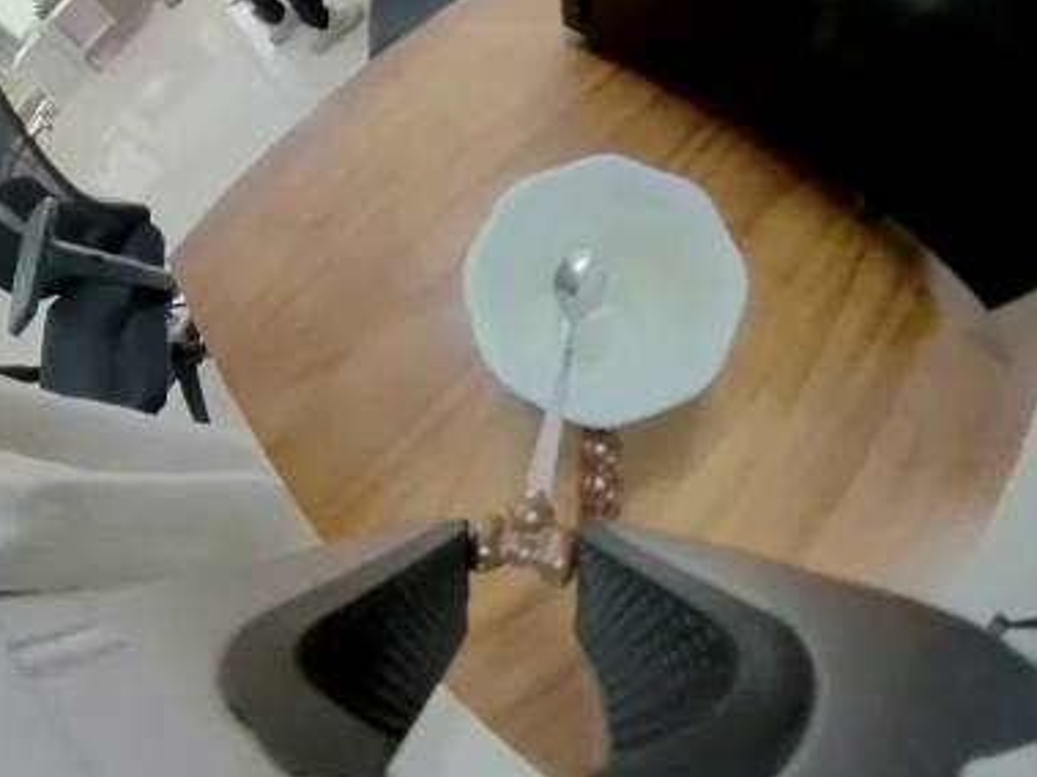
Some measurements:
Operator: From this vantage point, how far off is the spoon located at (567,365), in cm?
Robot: About 14.4 centimeters from the camera.
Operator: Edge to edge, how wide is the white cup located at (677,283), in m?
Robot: About 0.102 meters, judging by the image.
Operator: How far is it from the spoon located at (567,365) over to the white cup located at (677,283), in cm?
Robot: approx 5.0 centimeters
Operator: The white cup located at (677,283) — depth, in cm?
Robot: It's about 14.5 centimeters away.
